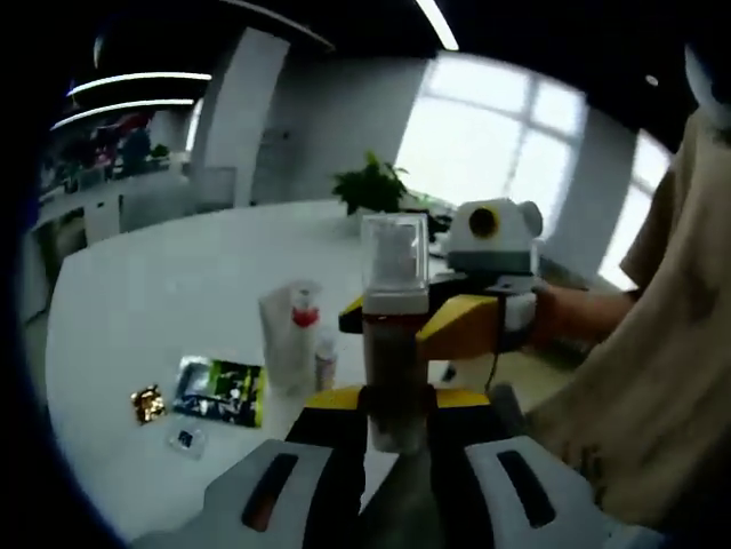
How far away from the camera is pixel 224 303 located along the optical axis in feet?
1.46

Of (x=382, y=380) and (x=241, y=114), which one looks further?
(x=241, y=114)

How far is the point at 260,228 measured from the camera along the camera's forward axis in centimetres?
87.1

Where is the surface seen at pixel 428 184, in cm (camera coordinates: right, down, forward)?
(40.2, -95.9, 226.3)

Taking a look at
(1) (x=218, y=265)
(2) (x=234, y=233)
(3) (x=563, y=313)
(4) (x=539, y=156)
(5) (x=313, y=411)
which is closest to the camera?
(5) (x=313, y=411)

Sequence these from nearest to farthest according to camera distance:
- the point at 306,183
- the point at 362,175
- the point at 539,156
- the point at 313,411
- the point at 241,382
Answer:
the point at 313,411 → the point at 241,382 → the point at 362,175 → the point at 539,156 → the point at 306,183

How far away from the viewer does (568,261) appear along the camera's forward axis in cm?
184.6

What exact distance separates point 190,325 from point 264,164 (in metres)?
3.27

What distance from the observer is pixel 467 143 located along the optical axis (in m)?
1.98

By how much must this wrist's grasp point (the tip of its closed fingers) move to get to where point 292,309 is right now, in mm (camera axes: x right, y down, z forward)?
(-118, -15, 165)

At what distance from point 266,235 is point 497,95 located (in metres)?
2.39

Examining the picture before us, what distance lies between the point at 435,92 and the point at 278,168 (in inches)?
86.96

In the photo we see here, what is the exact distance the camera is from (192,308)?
1.293ft

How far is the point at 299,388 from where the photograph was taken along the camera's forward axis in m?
0.34

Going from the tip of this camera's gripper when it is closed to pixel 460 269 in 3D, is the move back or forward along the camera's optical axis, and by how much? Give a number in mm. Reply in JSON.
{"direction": "forward", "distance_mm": 78}

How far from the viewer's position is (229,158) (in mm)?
1947

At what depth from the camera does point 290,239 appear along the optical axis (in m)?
0.85

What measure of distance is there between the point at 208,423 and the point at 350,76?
3244 millimetres

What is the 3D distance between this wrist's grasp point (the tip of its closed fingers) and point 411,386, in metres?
0.03

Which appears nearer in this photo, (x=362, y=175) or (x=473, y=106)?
(x=362, y=175)

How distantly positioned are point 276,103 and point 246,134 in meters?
1.05

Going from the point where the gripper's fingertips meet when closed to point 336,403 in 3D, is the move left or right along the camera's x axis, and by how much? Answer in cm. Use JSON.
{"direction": "left", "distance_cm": 1.9}

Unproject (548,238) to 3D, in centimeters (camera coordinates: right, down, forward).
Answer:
(150.5, -40.1, 189.5)

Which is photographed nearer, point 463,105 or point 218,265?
point 218,265

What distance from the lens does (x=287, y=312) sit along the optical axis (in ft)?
0.89

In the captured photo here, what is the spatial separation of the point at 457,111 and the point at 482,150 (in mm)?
482

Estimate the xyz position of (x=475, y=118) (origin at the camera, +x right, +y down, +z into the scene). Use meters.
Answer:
(0.845, -1.575, 1.854)
